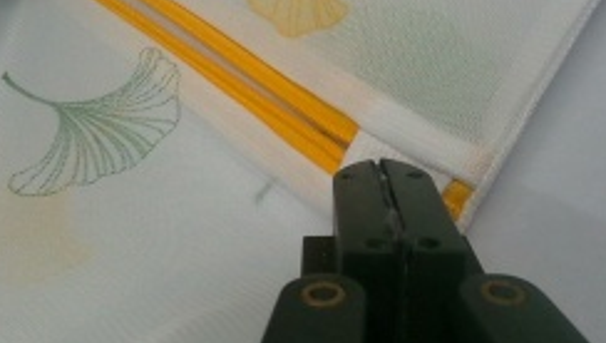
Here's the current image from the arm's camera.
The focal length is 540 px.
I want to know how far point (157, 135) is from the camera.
roughly 14.9 cm

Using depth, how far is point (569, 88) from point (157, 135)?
roughly 10.3 cm

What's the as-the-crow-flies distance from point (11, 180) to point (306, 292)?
roughly 13.6 cm

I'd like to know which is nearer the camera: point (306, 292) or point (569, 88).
point (306, 292)

